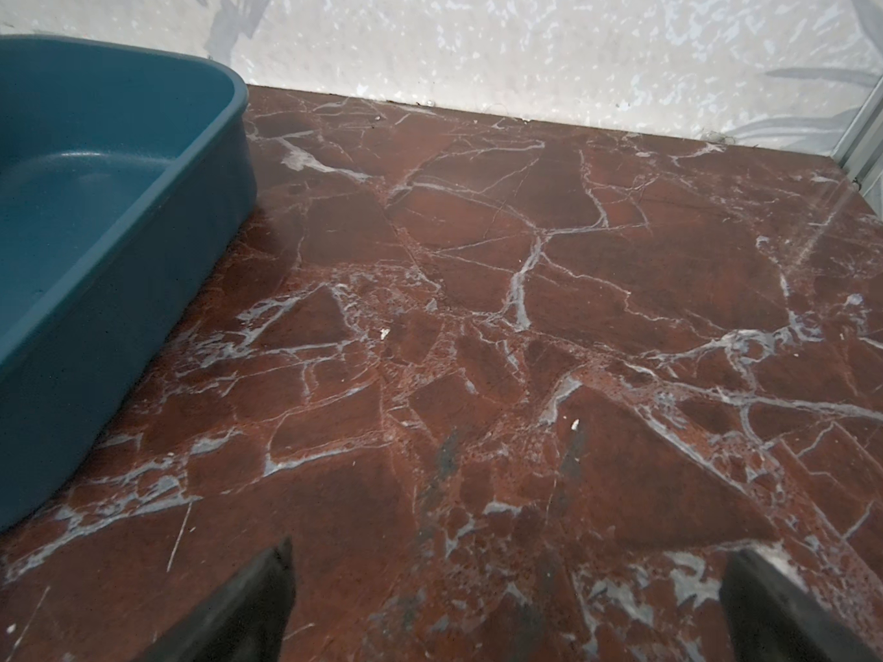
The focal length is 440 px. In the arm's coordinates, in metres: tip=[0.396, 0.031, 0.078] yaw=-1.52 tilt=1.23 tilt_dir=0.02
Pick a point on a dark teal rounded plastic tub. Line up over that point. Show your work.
Dark teal rounded plastic tub: at (74, 176)
Spot straight below the gripper: (478, 639)
Offset right in the image ≈ -0.252 m
Offset up in the image ≈ 0.217 m
Image right, in the arm's axes = (cos(yaw), sin(yaw)) = (cos(-1.52), sin(-1.52)) = (0.051, -0.999)
Image up, in the arm's axes = (-sin(yaw), cos(yaw)) = (0.999, 0.051)
Move = offset right × image right + offset up × image up = -0.252 × (0.051, -0.999) + 0.217 × (0.999, 0.051) = (0.204, 0.263) m
Goal = tip + move = (0.396, 0.031) + (0.204, 0.263) = (0.600, 0.294) m
Distance to move = √(0.204² + 0.263²) = 0.333 m
Lined up already (within 0.02 m)? 0.333 ≥ 0.02, so no
